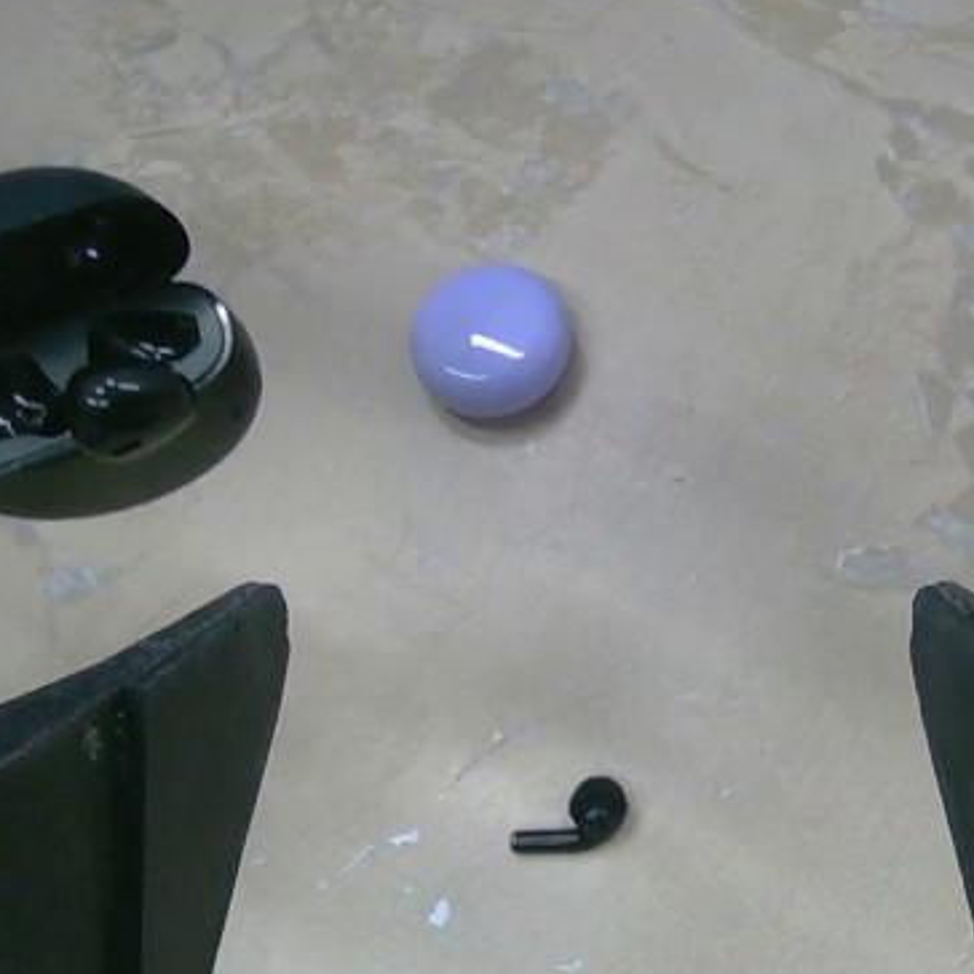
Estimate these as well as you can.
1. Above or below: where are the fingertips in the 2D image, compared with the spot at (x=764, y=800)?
The fingertips appear above the spot at (x=764, y=800) in the 2D image.
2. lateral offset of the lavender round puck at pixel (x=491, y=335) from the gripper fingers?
Maybe 33 mm to the left.
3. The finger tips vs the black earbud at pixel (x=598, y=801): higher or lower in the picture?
The finger tips are higher in the picture.
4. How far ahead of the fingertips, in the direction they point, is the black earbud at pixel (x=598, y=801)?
Roughly 28 mm.
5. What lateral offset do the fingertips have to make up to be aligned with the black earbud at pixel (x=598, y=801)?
1 mm to the left or so.
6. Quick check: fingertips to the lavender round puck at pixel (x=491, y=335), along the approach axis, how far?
I'd say 152 mm.
